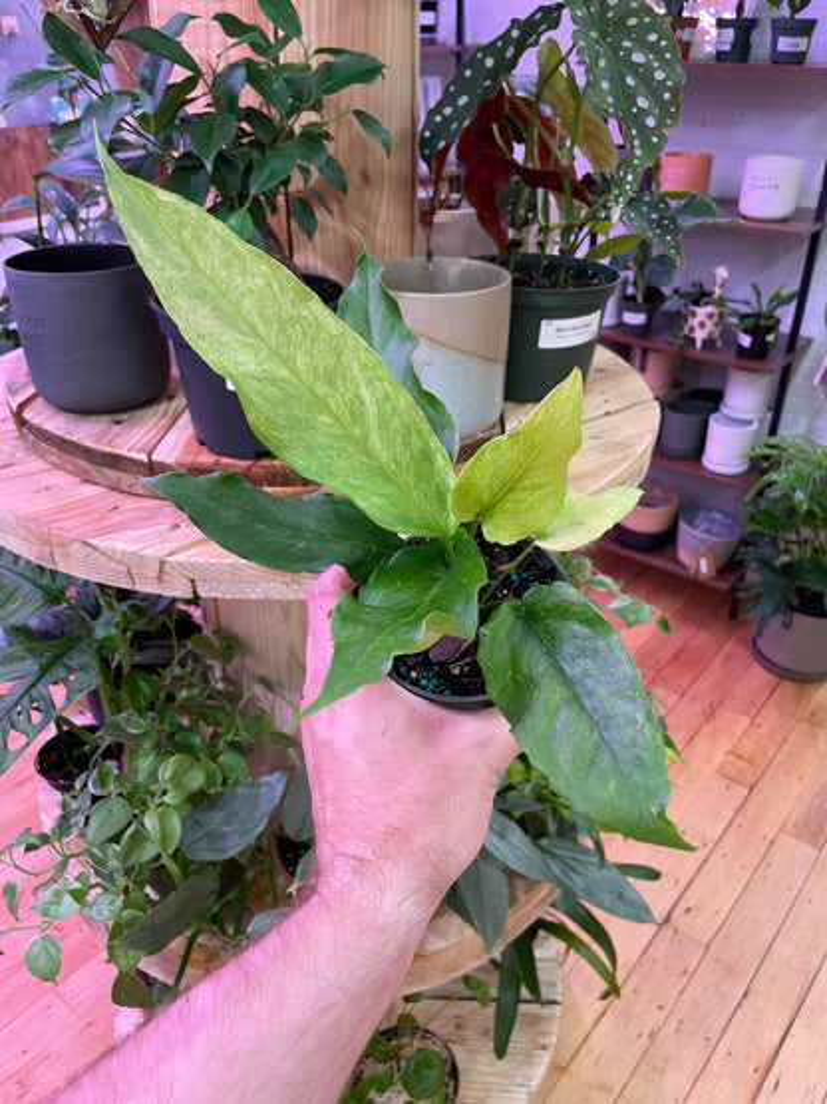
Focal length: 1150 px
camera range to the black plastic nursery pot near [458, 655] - 682 mm
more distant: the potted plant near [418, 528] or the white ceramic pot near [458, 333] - The white ceramic pot
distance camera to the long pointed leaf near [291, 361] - 522 mm
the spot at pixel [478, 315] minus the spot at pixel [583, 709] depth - 306 mm
